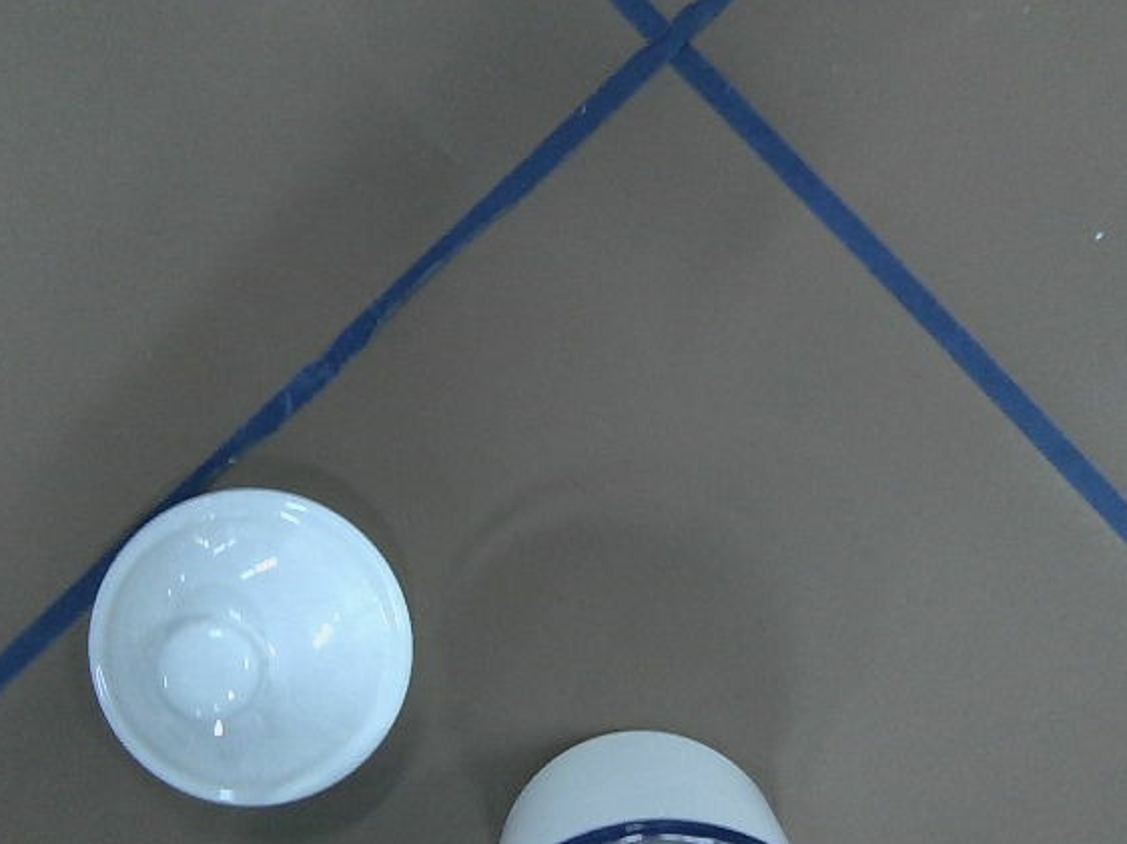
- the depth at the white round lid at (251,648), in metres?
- 0.292 metres, roughly.
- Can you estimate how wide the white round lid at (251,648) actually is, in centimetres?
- Around 10.2 centimetres across.
